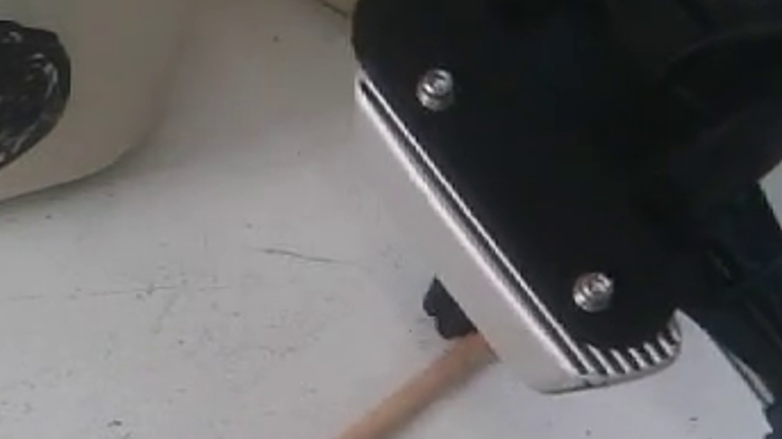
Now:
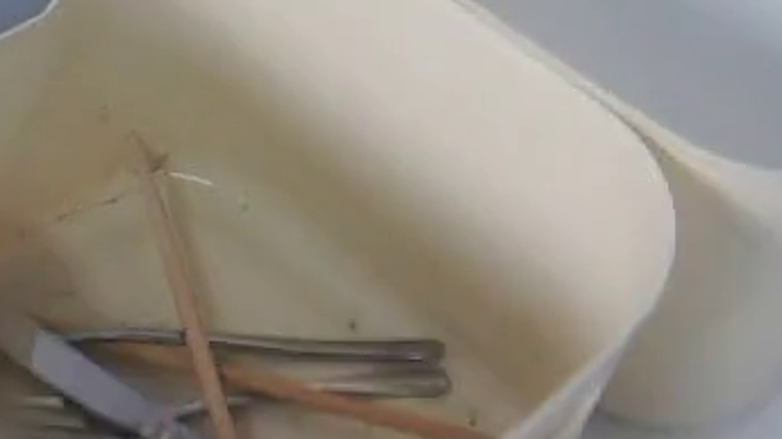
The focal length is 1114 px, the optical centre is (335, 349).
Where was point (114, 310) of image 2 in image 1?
out of view
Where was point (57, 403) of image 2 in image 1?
out of view
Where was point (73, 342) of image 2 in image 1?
out of view
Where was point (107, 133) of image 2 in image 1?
out of view
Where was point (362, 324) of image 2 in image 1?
out of view
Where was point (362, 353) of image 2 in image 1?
out of view
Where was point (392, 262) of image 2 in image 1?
out of view
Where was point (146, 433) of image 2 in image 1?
out of view
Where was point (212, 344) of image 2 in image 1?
out of view
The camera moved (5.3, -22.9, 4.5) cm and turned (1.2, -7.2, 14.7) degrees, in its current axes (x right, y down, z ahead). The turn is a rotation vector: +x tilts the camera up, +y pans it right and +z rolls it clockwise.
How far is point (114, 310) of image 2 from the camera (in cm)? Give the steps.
Same point in image 1: out of view, so can't triangulate
Depth by eye ≈ 46.1 cm
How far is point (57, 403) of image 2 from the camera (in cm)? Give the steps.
Same point in image 1: out of view, so can't triangulate
Depth by eye ≈ 43.5 cm
